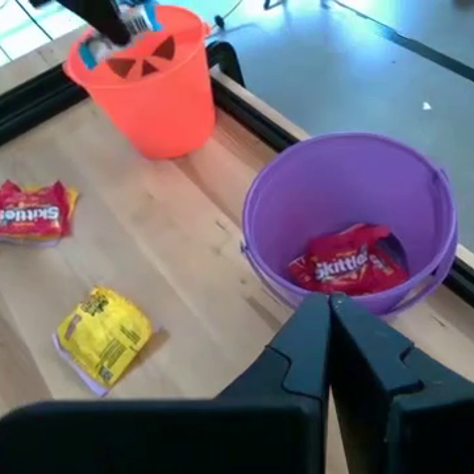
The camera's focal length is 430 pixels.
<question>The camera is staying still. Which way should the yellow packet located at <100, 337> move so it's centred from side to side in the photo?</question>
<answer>right</answer>
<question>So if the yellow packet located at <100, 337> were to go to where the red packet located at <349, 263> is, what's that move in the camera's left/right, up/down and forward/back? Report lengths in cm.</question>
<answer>right by 21.6 centimetres / up by 6.4 centimetres / forward by 0.1 centimetres</answer>
